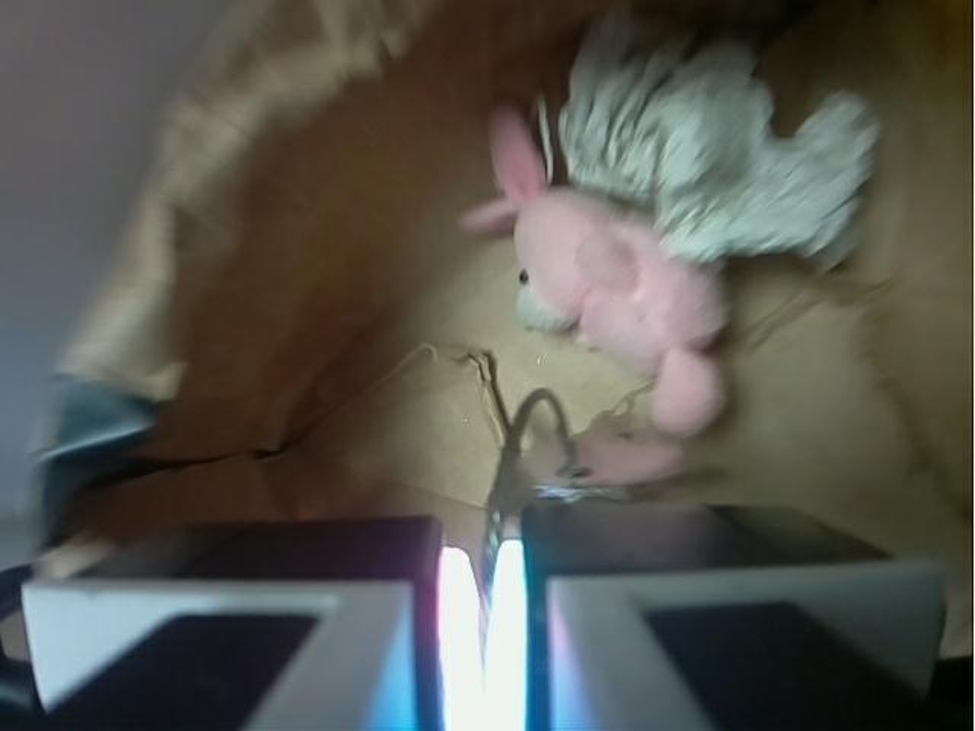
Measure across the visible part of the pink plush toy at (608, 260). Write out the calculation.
Physical size ≈ 4.0 cm
Endpoints: (552, 330), (643, 218)
Apparent size = √((643 − 552)² + (330 − 218)²) = 144 px
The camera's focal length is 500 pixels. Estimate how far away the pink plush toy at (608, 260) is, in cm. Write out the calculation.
Distance from the camera = focal length × physical size / apparent size = 500 × 4.0 / 144 = 13.9 cm
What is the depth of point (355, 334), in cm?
19.4
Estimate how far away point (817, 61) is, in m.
0.13
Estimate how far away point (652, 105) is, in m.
0.11
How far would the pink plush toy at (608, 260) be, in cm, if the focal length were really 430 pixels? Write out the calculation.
Distance from the camera = focal length × physical size / apparent size = 430 × 4.0 / 144 = 11.9 cm
